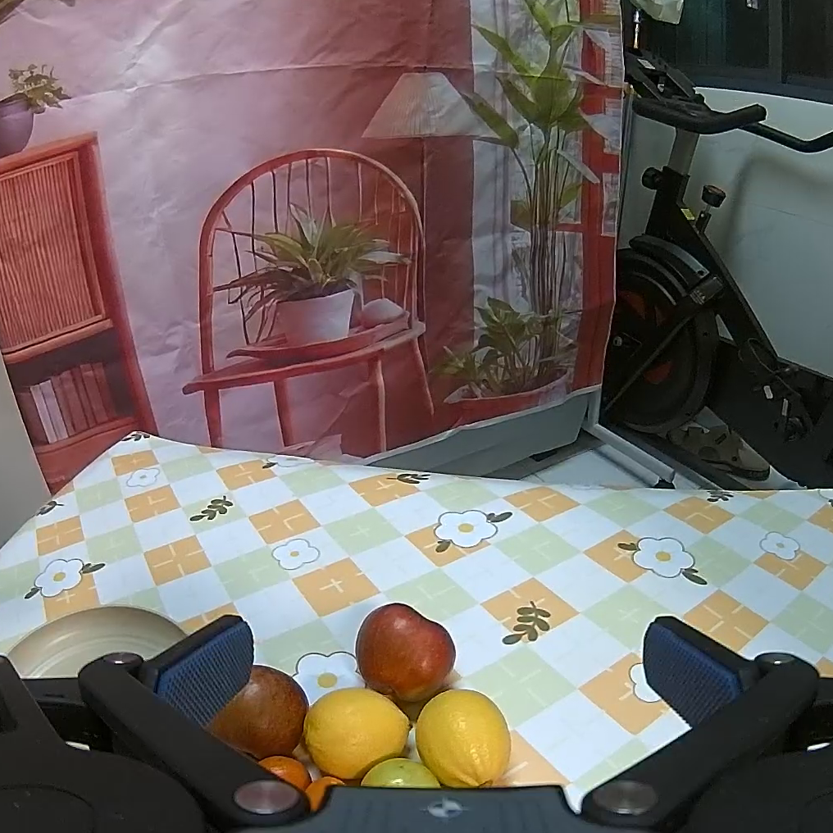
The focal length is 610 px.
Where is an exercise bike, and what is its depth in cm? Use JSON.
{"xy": [687, 343], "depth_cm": 131.9}
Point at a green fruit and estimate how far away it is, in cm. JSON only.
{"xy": [396, 771], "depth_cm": 30.1}
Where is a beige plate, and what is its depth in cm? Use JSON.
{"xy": [86, 634], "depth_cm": 41.5}
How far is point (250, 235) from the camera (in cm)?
87.4
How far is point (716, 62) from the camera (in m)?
1.359
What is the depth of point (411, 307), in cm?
110.4
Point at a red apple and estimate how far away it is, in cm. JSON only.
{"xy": [405, 649], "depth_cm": 36.9}
